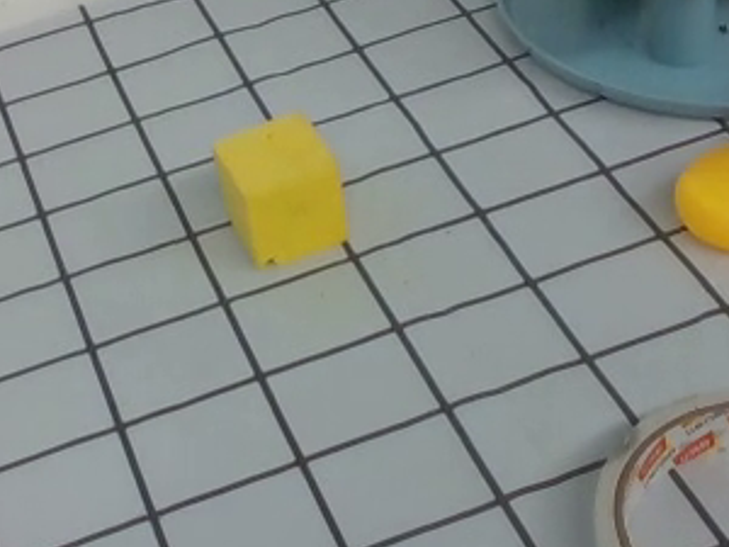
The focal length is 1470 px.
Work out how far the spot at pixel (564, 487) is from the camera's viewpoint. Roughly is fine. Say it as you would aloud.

four hundred twenty-seven millimetres

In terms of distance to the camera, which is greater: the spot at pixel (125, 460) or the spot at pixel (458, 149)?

the spot at pixel (458, 149)

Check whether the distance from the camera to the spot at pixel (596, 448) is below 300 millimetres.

no

